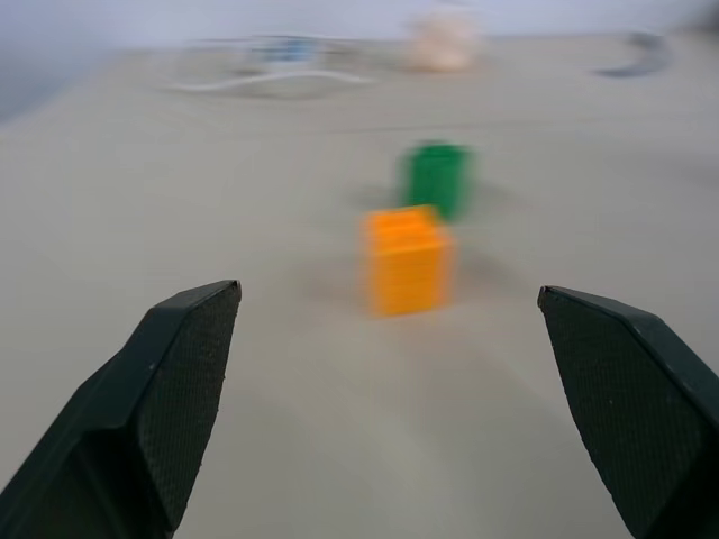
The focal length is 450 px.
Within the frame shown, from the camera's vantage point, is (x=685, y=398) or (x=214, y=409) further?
(x=214, y=409)

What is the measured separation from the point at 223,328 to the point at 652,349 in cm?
7.6

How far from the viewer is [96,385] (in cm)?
6.0

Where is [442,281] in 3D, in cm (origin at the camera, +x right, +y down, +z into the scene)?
(3.7, 0.5, 19.9)

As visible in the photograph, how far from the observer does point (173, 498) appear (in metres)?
0.07

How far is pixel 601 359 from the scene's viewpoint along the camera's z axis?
7.7cm

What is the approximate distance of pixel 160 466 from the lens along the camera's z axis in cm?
6.2

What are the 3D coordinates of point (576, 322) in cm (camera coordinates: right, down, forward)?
(4.2, 1.0, 8.6)

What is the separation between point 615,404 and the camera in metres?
0.07

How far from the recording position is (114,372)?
6.2 centimetres

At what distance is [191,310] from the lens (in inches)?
2.97

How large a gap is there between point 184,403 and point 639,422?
0.07m

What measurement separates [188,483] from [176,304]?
30 mm

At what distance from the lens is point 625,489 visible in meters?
0.07

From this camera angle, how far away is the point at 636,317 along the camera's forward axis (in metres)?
0.07

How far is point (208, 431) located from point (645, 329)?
0.254 feet

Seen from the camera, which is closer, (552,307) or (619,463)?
(619,463)

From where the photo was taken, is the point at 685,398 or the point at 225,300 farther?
the point at 225,300

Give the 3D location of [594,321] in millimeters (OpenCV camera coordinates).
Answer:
(43, 9, 80)
